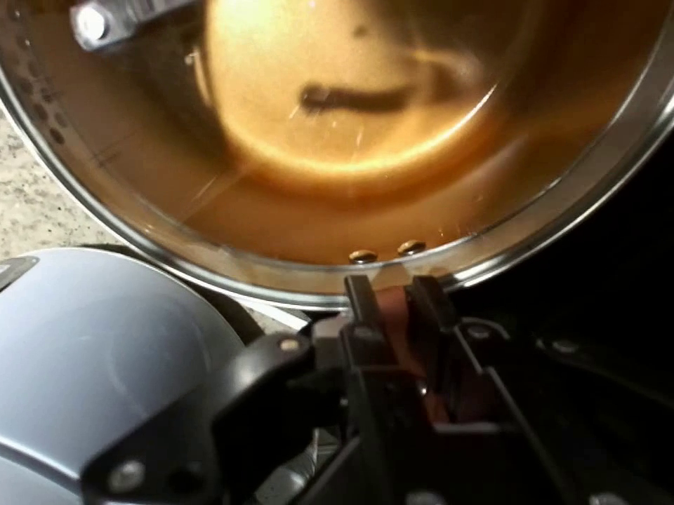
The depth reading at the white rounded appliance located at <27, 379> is 9.6 inches.
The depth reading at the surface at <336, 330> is 5.4 inches.
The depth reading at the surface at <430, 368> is 5.9 inches.
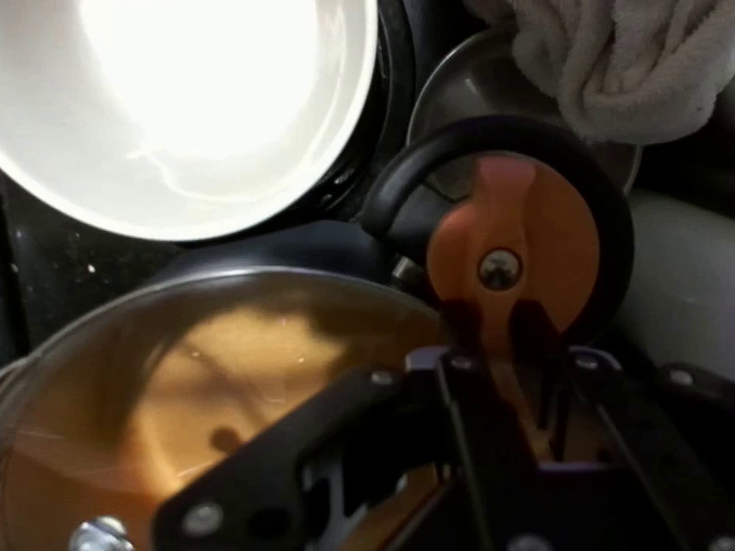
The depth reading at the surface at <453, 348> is 5.3 inches.
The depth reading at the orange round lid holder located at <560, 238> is 6.1 inches.
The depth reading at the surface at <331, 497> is 4.1 inches.
